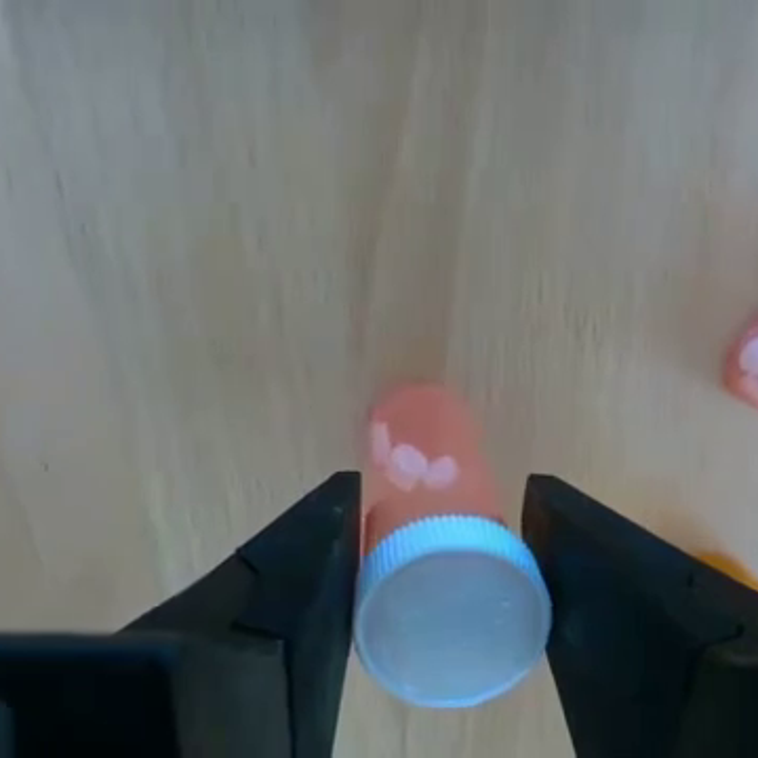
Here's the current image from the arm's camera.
Operator: Please tell me the depth of the pink translucent medicine bottle at 453,599 as seen from the camera.
Robot: 85mm
